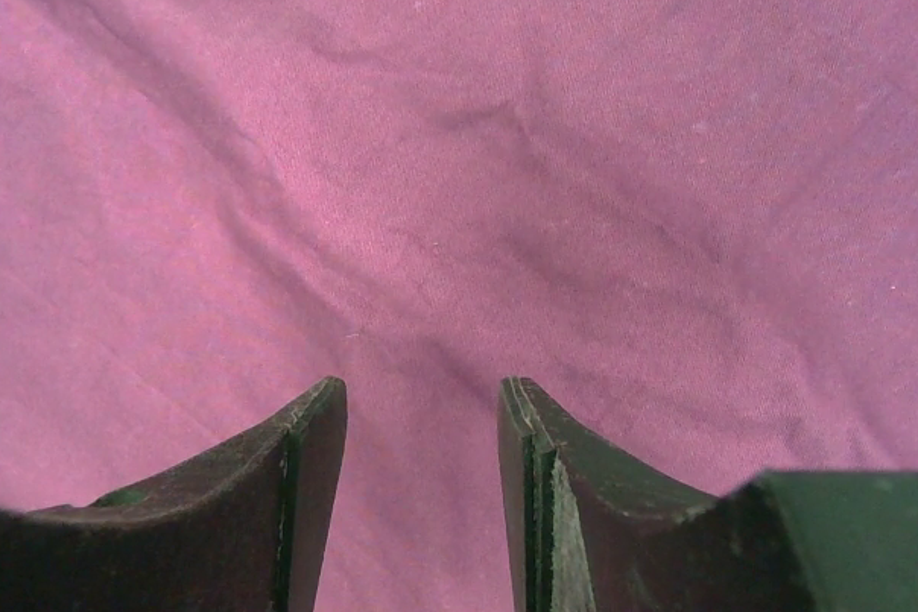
Question: Along the approach vector, what's the offset from the TCP to the cloth at x=628, y=178, in cm?
Answer: 7.0

Question: Are the gripper and the cloth at x=628, y=178 aligned to within 4.2 cm? (Y/N)
Answer: N

